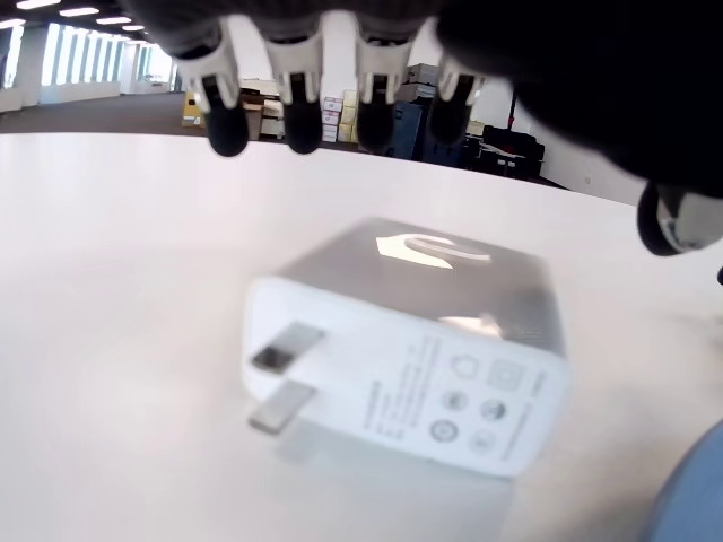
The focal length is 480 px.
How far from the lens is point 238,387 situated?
0.10 m

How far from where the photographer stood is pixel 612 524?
0.07 metres

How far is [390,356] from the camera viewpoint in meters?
0.08

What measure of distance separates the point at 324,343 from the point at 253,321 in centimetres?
1.4

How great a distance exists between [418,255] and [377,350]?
0.04 m

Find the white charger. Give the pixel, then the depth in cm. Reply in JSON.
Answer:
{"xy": [418, 351], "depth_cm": 7.4}

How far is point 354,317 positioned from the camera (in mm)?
76

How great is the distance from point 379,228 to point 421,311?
0.05 metres

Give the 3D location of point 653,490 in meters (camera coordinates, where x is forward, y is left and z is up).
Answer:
(0.077, -0.065, -0.048)

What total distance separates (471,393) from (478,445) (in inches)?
0.44

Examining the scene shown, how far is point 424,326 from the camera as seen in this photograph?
0.239ft

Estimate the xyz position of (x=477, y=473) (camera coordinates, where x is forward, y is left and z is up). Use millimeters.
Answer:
(82, -22, -38)

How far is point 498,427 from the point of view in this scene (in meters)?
0.07

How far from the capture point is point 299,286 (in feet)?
0.26

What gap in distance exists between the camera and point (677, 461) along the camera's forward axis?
87 millimetres
